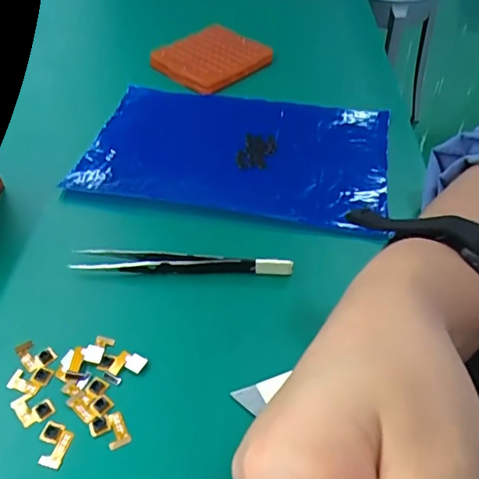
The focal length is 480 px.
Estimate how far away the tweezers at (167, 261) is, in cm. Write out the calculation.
Opposite edges: (69, 265), (291, 273)
Physical span across the view ≈ 13.0 cm
Span in pixels = √((291 − 69)² + (273 − 265)²) = 222 px
Distance = focal length × physical span ÷ span in pixels = 480 × 13.0 ÷ 222 = 28.1 cm
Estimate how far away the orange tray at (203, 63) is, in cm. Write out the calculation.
Opposite edges: (150, 62), (272, 50)
Physical span across the view ≈ 11.7 cm
Span in pixels = √((272 − 150)² + (62 − 50)²) = 123 px
Distance = focal length × physical span ÷ span in pixels = 480 × 11.7 ÷ 123 = 45.7 cm
